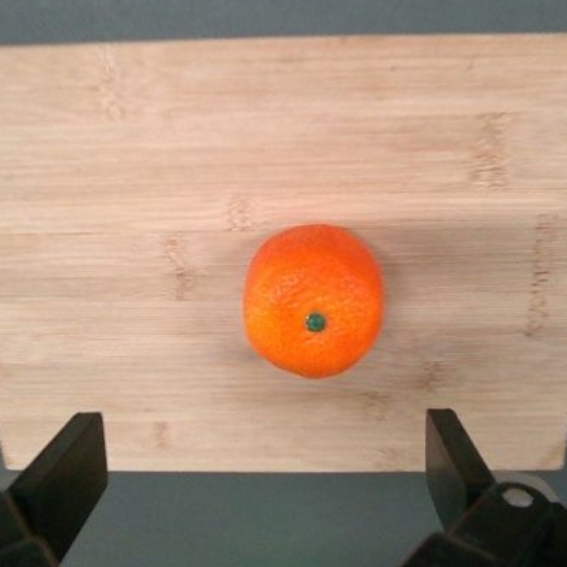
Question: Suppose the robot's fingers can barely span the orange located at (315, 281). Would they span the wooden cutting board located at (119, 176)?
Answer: no

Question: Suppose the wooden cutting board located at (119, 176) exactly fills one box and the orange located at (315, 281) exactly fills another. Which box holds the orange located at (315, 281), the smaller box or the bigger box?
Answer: the smaller box

